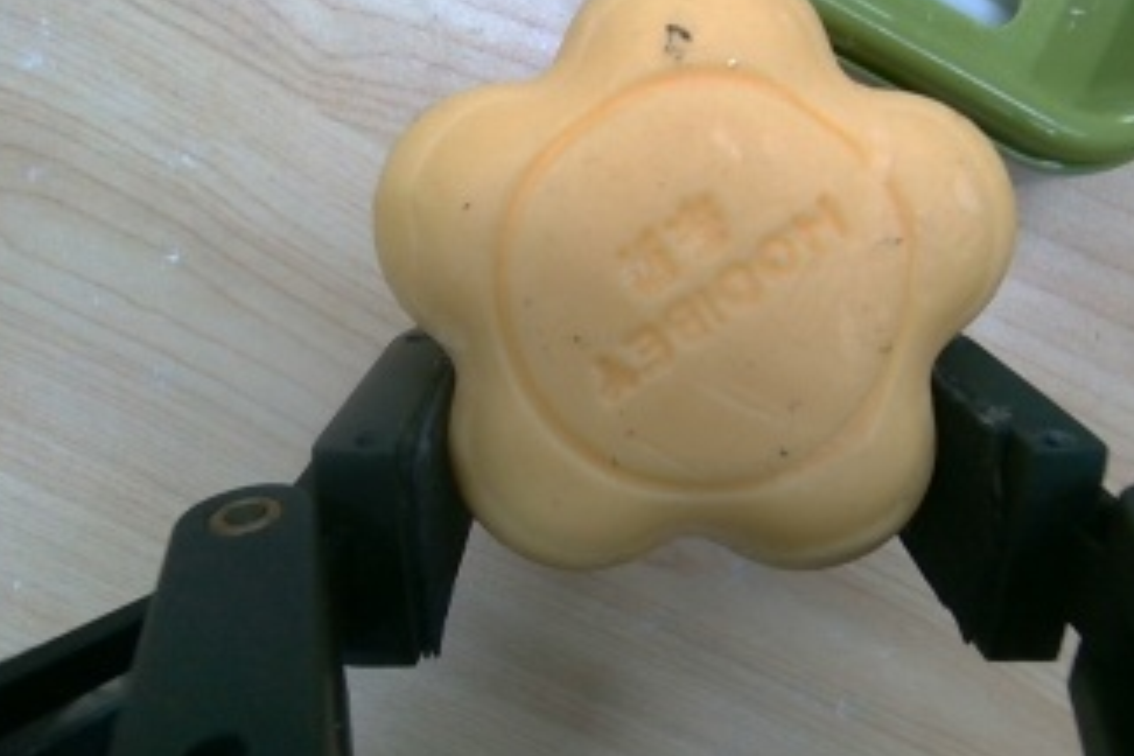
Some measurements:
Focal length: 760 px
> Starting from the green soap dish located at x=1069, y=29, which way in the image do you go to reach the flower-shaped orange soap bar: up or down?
down
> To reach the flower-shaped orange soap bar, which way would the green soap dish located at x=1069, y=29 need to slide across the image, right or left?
left
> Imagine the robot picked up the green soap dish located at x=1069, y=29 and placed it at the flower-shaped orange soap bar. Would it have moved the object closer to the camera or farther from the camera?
closer
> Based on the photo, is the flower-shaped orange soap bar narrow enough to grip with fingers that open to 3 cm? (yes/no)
no
